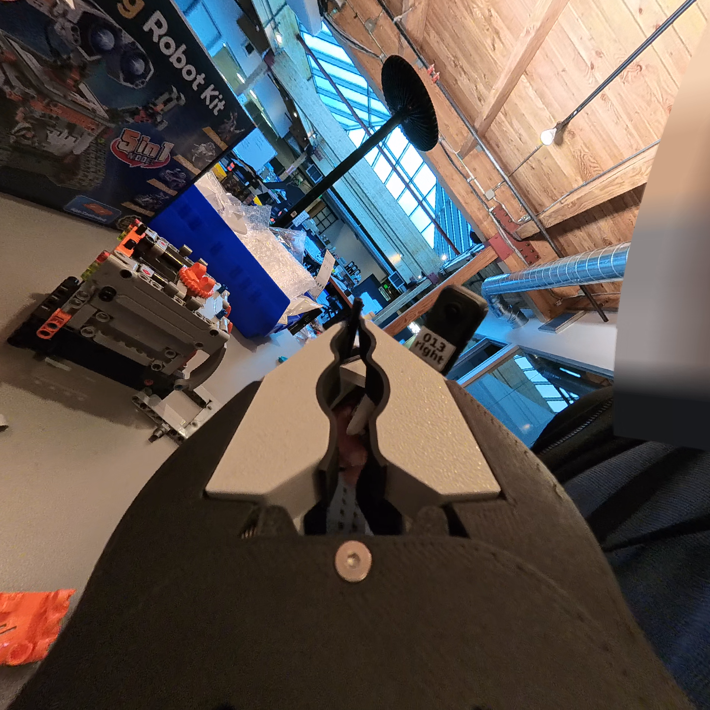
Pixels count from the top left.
I want to know how far the axle @ 356,311 is from the camera.
a: 24 millimetres
b: 42 millimetres
c: 130 millimetres
d: 74 millimetres
c
How far from the camera would you say the dark kit box @ 95,96 is?
a: 250 millimetres
b: 450 millimetres
c: 138 millimetres
d: 812 millimetres
a
distance from the dark kit box @ 95,96 to pixel 347,459?
a: 641 millimetres
b: 369 millimetres
b
which one closer to camera, pixel 518,359 or the table @ 57,480?
a: the table @ 57,480
b: pixel 518,359
a
How long would a straight line from the table @ 57,480 to pixel 26,32 be?
a: 504 millimetres
b: 292 millimetres
b
